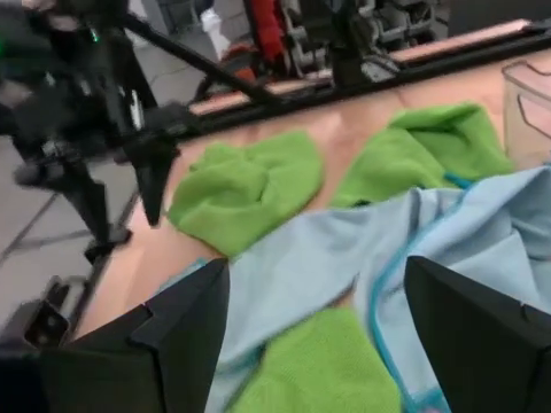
Input: Along the tool's pointing axis, how far past the tip is the green towel at pixel (249,184), in mm?
Output: 302 millimeters
Input: In a straight line, how far is the light blue towel at pixel (491,228) from the fingertips, in mm?
Output: 231 millimeters
Input: Is the green towel at pixel (249,184) leftwards compared to the claw? Write 1 for yes and 0 for no.
Output: 1
